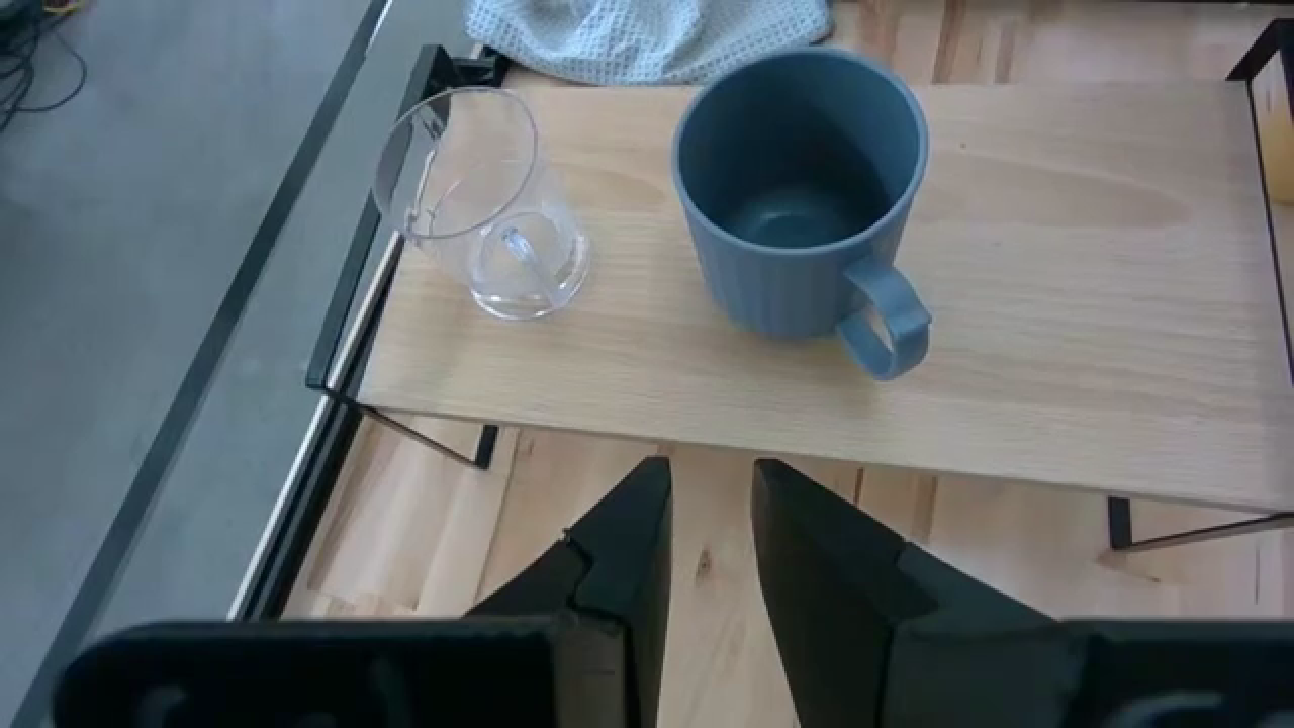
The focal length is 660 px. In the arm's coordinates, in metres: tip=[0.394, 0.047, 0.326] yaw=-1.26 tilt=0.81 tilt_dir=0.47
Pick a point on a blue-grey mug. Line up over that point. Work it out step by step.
Blue-grey mug: at (801, 140)
Spot straight below the gripper: (752, 601)
Error right in the picture ≈ 0.034 m
Error up in the picture ≈ 0.176 m
Picture right, in the arm's axes = (cos(yaw), sin(yaw)) = (cos(-1.26), sin(-1.26)) = (0.306, -0.952)
Picture up, in the arm's axes = (-sin(yaw), cos(yaw)) = (0.952, 0.306)
Move = error right * picture right + error up * picture up = 0.034 * (0.306, -0.952) + 0.176 * (0.952, 0.306) = (0.178, 0.021) m
Target = tip + move = (0.394, 0.047) + (0.178, 0.021) = (0.572, 0.068) m
Distance to move = sqrt(0.178^2 + 0.021^2) = 0.179 m
Already lined up (within 0.02 m)? 0.179 >= 0.02, so no
